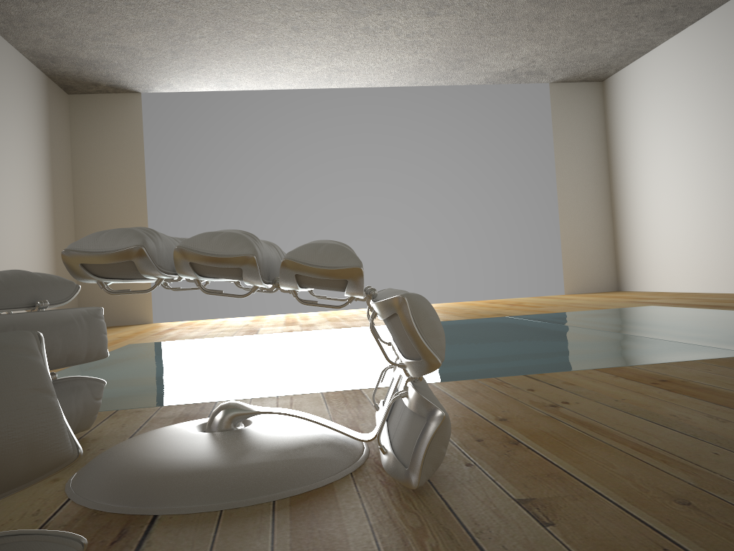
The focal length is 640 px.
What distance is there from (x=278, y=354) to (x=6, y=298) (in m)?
1.72

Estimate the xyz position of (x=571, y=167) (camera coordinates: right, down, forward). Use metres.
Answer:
(2.36, -1.03, 7.34)

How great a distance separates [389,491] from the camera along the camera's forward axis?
0.97 meters

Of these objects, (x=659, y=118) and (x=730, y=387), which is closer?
(x=730, y=387)

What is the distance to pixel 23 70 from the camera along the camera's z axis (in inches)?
217

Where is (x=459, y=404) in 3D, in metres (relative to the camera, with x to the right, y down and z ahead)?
(0.23, 0.37, 1.58)

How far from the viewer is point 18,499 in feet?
3.43

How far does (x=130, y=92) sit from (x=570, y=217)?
5.05 metres

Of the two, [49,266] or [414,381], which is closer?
[414,381]

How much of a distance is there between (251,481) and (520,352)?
66.6 inches

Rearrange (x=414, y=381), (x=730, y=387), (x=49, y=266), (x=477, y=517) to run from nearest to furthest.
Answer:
(x=477, y=517) < (x=414, y=381) < (x=730, y=387) < (x=49, y=266)

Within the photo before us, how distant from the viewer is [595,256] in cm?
733

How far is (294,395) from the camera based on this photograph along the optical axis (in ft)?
6.07

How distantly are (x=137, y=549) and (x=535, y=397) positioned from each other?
3.50 ft

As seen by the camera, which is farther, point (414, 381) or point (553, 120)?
point (553, 120)

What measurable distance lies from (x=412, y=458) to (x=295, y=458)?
22cm

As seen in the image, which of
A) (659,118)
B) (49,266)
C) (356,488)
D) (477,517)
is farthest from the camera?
(659,118)

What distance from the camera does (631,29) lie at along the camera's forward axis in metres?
5.83

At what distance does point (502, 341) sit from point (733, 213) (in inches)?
142

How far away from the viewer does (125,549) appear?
82cm

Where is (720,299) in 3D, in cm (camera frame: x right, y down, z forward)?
(268, 33, 482)

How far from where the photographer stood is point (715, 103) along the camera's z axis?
18.2ft

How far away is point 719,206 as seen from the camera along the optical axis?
5.58 meters
